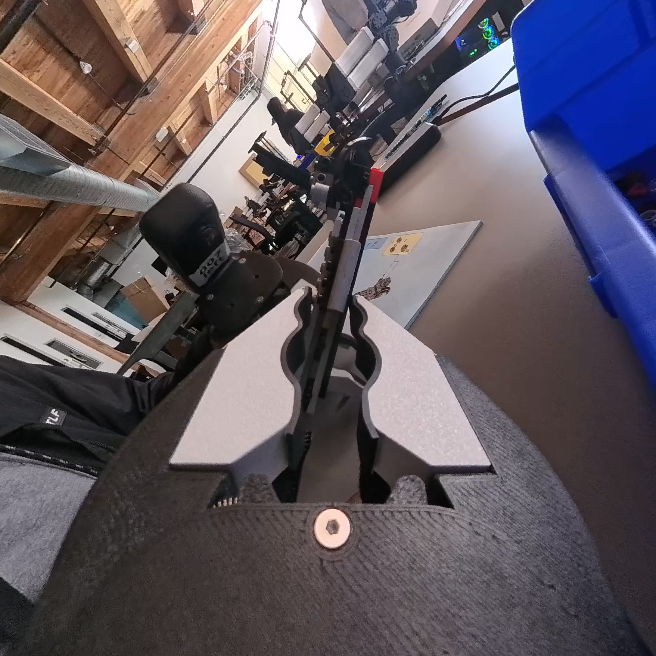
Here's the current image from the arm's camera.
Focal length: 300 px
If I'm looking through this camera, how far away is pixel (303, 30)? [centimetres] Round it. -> 479 cm.
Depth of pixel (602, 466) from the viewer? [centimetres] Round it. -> 11 cm.
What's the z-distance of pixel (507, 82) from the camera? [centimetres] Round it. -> 37 cm.
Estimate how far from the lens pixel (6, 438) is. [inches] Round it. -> 10 in.
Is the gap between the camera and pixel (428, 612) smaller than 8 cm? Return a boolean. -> True
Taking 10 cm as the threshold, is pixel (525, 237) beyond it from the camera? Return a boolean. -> True
